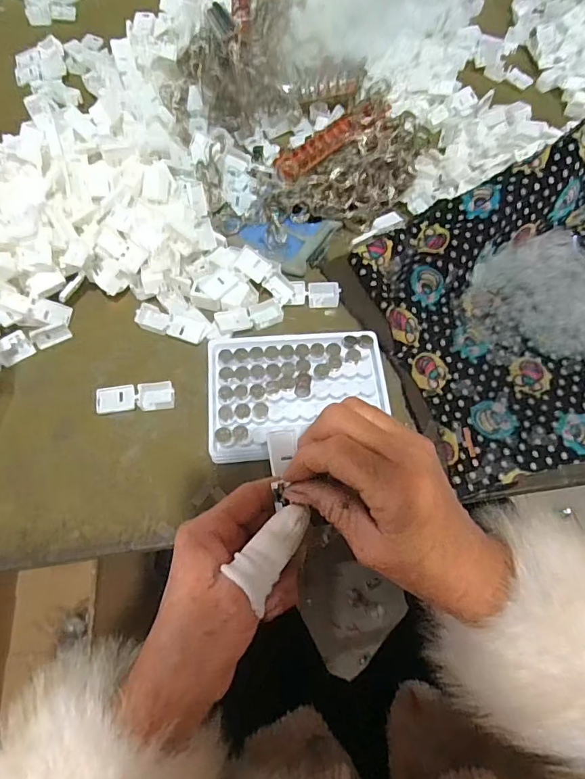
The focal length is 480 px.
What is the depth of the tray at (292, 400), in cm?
35.7
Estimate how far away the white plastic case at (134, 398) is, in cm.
35.9
